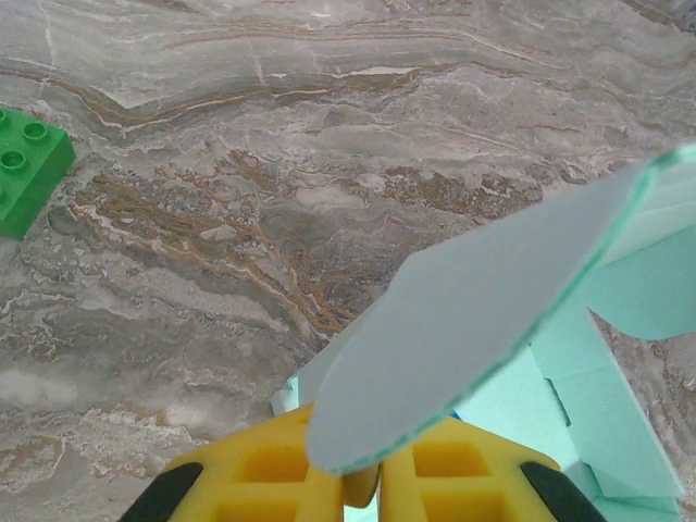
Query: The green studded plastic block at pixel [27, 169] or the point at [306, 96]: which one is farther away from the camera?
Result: point at [306, 96]
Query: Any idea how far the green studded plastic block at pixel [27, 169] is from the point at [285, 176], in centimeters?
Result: 11.4
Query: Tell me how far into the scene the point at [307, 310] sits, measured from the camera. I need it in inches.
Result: 8.2
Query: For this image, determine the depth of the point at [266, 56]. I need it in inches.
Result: 10.4
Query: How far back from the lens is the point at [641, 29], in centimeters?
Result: 45.3
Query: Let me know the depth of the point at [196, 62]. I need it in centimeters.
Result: 24.5
